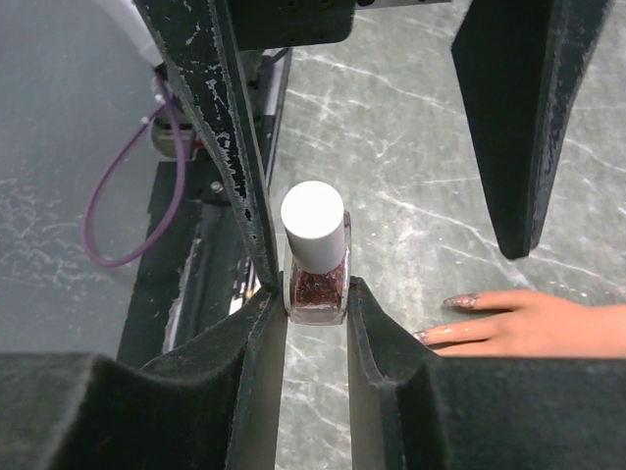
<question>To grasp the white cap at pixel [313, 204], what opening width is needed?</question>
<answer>roughly 14 mm</answer>
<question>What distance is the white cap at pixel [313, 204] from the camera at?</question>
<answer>Around 105 mm.</answer>
